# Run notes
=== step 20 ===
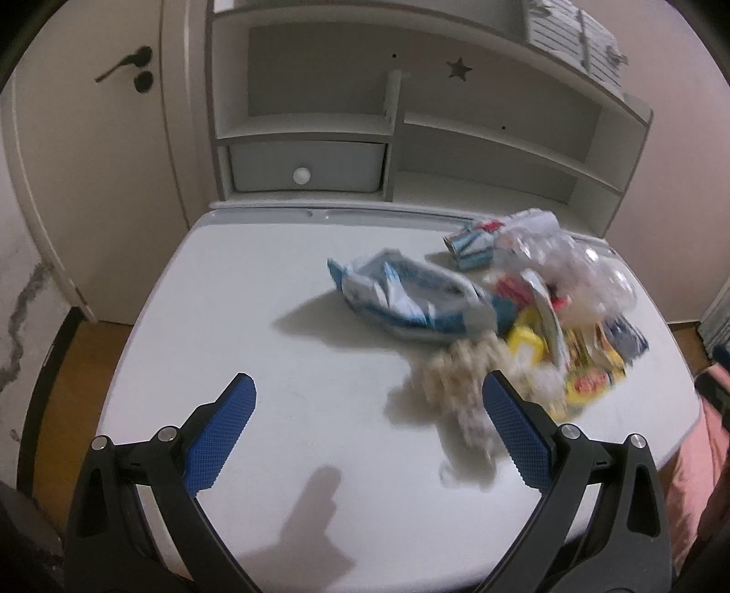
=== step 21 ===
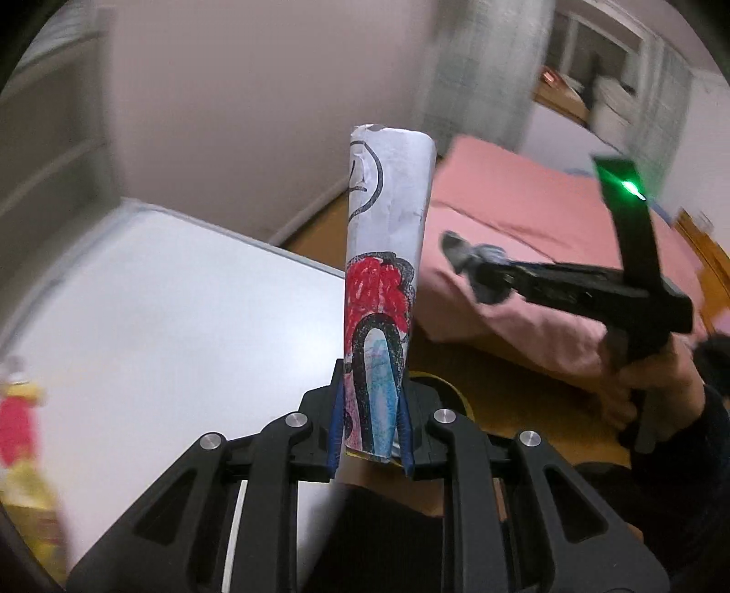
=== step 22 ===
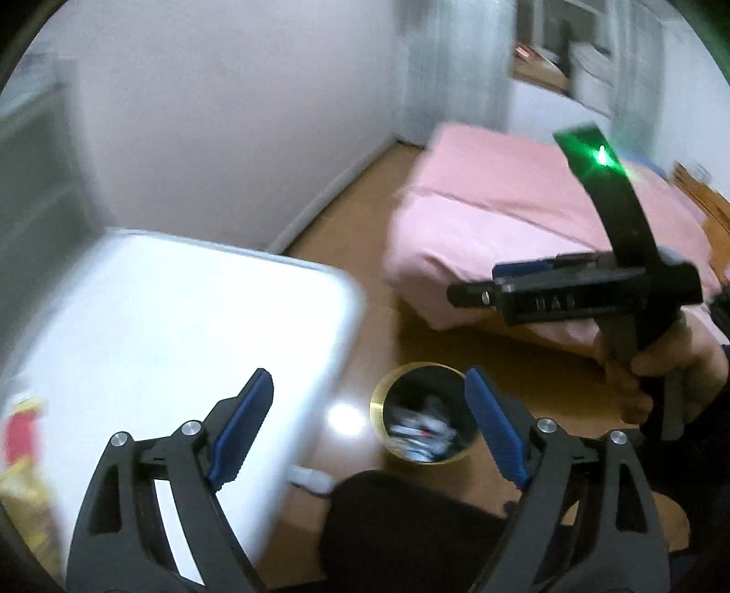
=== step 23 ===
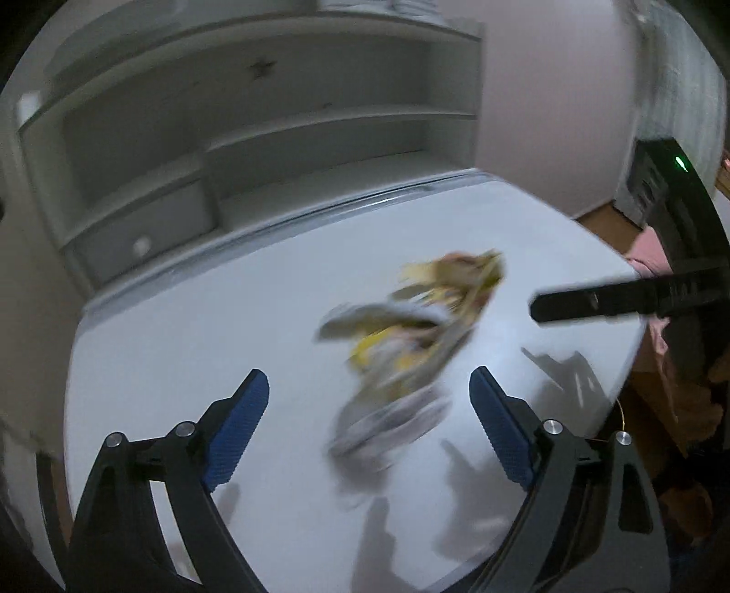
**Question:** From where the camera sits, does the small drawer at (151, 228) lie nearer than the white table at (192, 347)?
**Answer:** no

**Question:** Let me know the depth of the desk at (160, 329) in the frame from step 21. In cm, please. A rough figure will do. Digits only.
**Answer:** 19

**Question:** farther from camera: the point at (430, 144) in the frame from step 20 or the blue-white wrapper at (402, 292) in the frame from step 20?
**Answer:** point at (430, 144) in the frame from step 20

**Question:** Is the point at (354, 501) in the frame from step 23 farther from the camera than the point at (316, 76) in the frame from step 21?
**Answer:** no

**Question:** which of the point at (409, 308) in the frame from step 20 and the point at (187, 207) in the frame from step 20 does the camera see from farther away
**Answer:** point at (187, 207) in the frame from step 20

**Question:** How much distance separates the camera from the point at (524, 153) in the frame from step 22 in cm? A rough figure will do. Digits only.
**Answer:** 135

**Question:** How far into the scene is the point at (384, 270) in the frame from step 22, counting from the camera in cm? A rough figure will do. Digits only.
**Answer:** 123

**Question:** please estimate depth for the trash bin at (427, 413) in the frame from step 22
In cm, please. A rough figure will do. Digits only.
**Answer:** 70

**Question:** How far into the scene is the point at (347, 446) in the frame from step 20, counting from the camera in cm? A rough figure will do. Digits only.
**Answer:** 17

